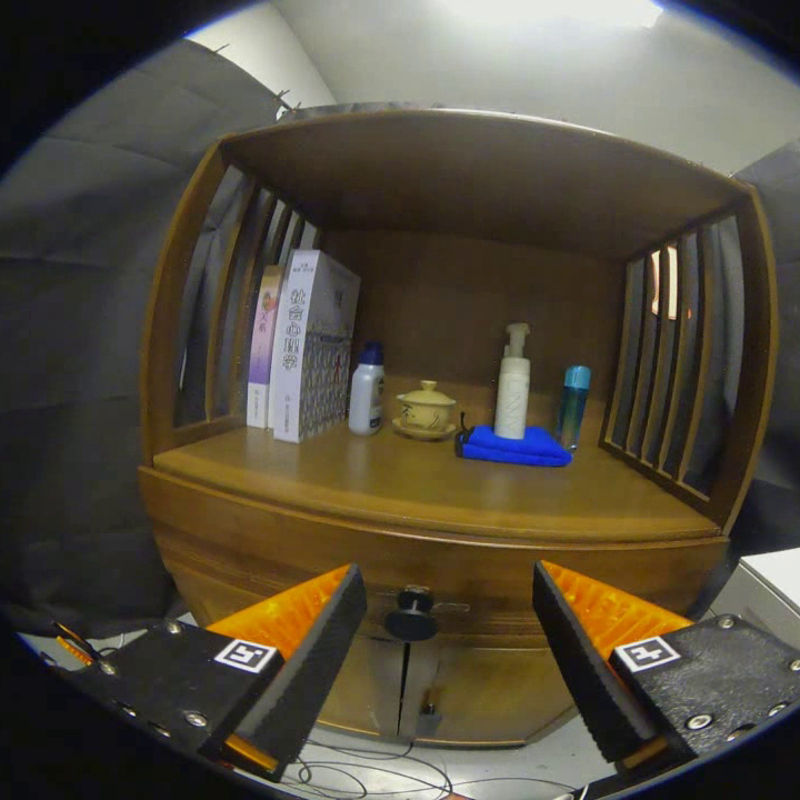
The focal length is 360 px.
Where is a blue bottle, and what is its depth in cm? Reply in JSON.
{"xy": [573, 405], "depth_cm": 48.4}
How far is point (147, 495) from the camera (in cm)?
24.7
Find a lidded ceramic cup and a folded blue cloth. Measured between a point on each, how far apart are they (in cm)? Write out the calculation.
Lidded ceramic cup: pixel (427, 410), depth ≈ 46.4 cm
Folded blue cloth: pixel (512, 447), depth ≈ 42.4 cm
Offset in the image plane ≈ 11.5 cm
Depth offset = 46.4 - 42.4 = 4.0 cm
Straight-line distance = sqrt(offset in the image plane^2 + depth offset^2) = sqrt(11.5^2 + 4.0^2) = 12.2 cm
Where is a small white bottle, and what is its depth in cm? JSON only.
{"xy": [365, 389], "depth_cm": 45.0}
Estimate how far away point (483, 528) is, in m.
0.250
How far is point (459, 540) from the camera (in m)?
0.242
